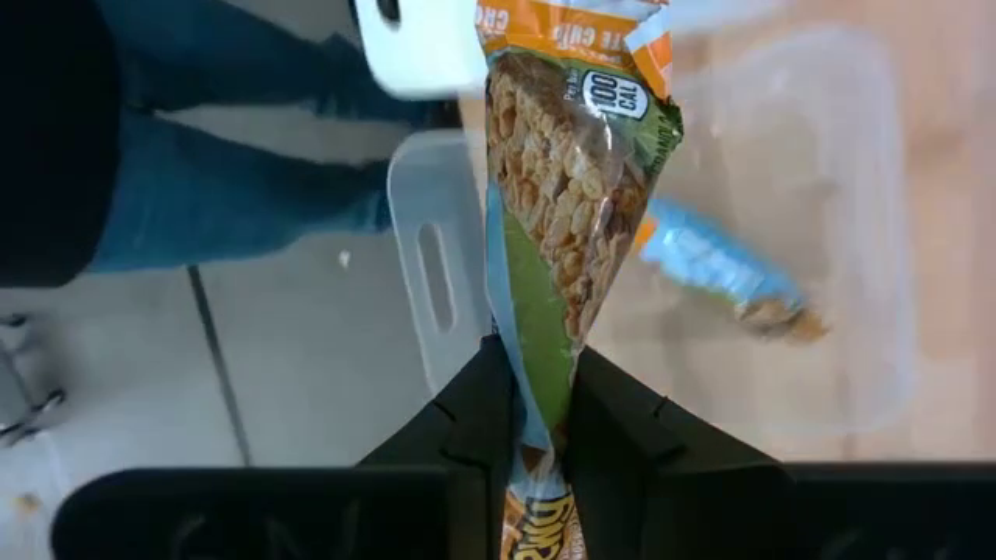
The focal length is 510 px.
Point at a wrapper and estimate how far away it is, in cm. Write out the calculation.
Position in the image: (707, 262)
Edge pixels: (721, 294), (750, 248)
Apparent span = √((750 − 721)² + (294 − 248)²) = 54 px
True span ≈ 2.6 cm
Distance from the camera = focal length × true span / apparent span = 510 × 2.6 / 54 = 24.6 cm
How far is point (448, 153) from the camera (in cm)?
30.8
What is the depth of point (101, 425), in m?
1.765
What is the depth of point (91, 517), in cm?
3.5
